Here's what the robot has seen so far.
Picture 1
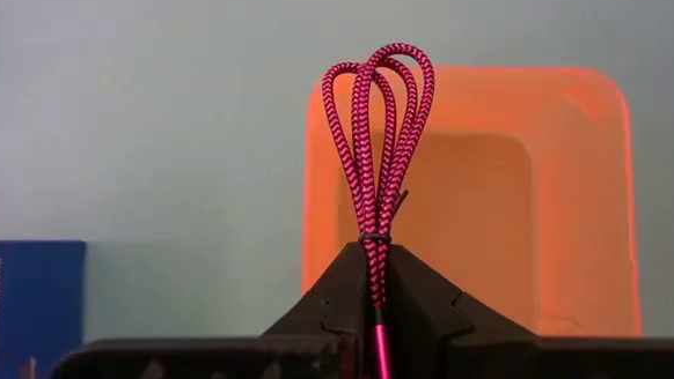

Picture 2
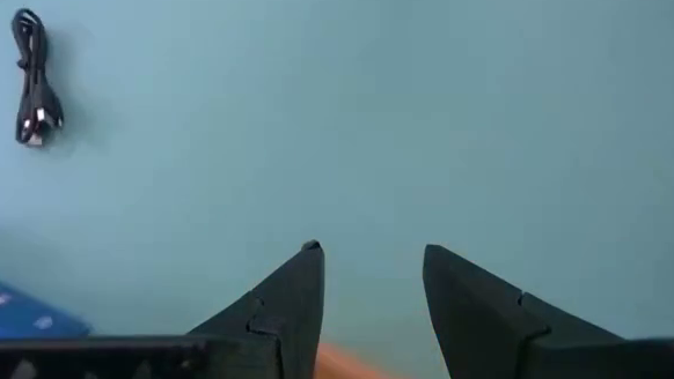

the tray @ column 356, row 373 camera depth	278 millimetres
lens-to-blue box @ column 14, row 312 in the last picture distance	265 millimetres
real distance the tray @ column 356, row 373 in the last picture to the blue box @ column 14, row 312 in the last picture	249 millimetres
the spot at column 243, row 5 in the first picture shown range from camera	254 millimetres
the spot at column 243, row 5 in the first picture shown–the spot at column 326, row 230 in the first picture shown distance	162 millimetres
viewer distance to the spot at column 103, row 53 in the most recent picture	352 millimetres
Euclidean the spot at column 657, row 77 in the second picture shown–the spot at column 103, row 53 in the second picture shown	516 millimetres
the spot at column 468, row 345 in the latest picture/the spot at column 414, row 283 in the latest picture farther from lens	The spot at column 414, row 283 in the latest picture
